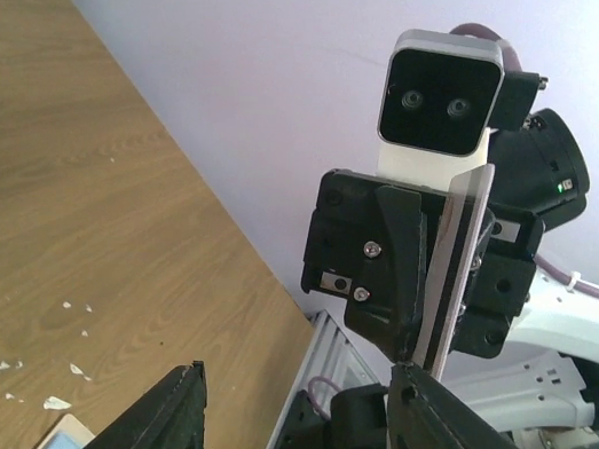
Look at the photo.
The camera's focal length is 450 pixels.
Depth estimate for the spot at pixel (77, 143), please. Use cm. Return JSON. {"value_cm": 53.3}
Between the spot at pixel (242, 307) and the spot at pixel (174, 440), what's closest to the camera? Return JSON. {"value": "spot at pixel (174, 440)"}
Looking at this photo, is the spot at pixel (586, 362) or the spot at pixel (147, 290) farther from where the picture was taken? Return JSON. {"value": "spot at pixel (147, 290)"}
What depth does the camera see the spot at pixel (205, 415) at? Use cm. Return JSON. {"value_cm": 48.1}
